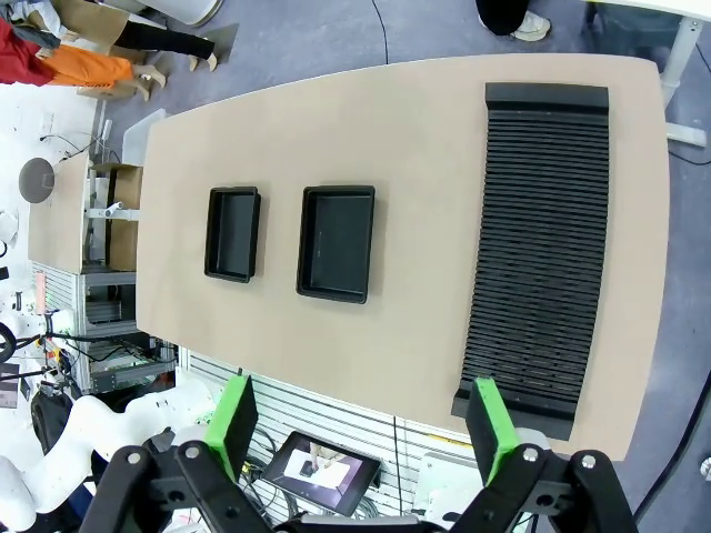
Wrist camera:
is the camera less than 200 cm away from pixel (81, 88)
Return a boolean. false
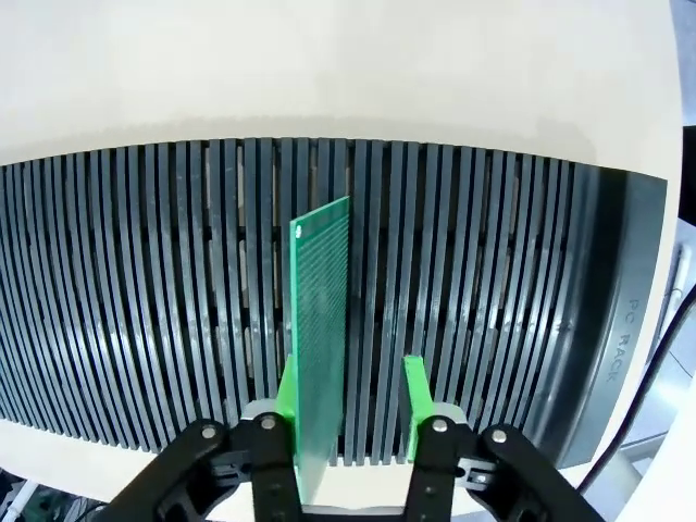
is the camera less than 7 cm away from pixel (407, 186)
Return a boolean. false
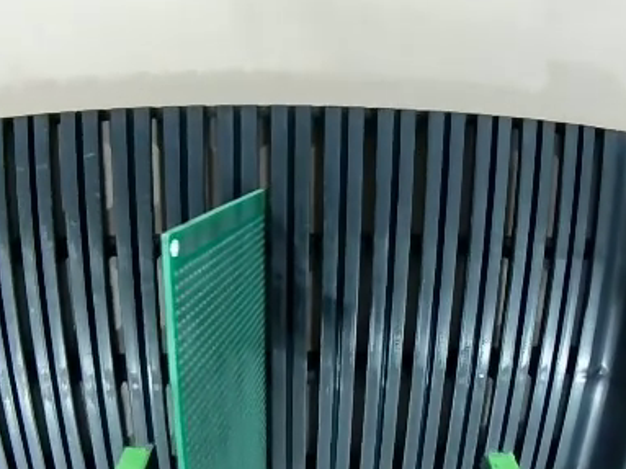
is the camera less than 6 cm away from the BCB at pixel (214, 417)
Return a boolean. false
